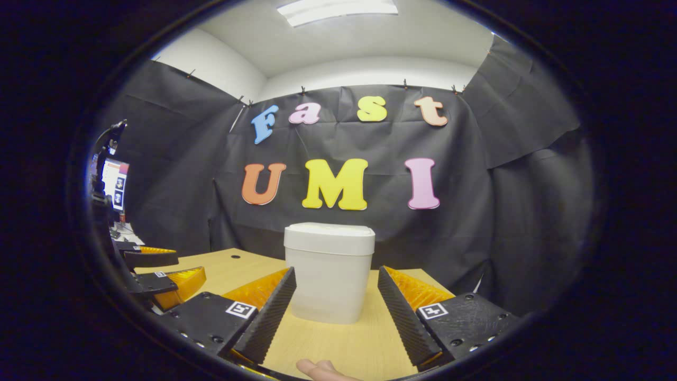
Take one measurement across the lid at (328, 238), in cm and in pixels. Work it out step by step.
True size ≈ 19.2 cm
Edge pixels: (284, 235), (374, 242)
Size in the image = √((374 - 284)² + (242 - 235)²) = 90 px
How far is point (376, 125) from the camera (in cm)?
94.5
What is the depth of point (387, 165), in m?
0.88
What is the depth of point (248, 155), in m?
1.07
